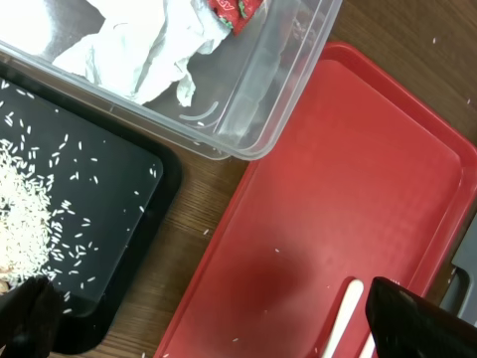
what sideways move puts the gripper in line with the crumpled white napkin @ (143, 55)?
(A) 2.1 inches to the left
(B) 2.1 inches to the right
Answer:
(A) 2.1 inches to the left
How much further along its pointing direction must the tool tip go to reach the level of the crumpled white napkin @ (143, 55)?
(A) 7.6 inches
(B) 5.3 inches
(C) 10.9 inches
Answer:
(A) 7.6 inches
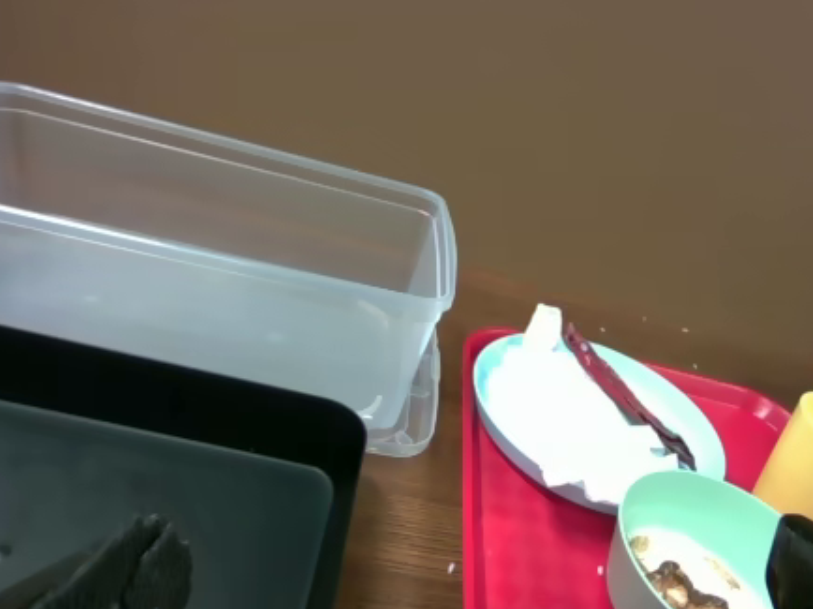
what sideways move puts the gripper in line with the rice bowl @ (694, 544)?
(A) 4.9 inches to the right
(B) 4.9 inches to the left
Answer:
(A) 4.9 inches to the right
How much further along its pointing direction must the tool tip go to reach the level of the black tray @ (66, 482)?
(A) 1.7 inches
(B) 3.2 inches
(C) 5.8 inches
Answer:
(C) 5.8 inches
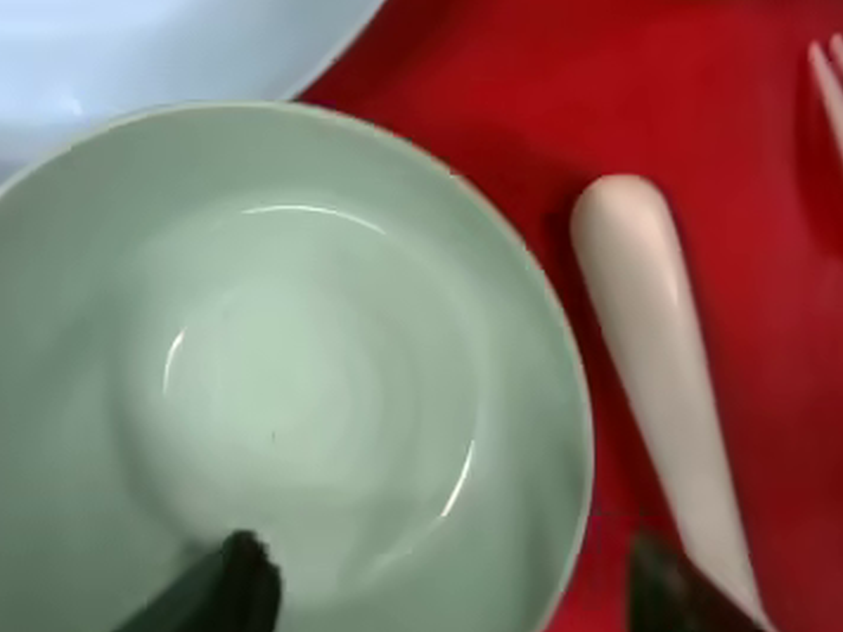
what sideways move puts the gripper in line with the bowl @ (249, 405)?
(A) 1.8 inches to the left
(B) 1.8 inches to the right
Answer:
(A) 1.8 inches to the left
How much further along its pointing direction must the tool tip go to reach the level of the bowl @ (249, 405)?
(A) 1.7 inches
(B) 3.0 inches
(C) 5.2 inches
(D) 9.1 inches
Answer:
(B) 3.0 inches
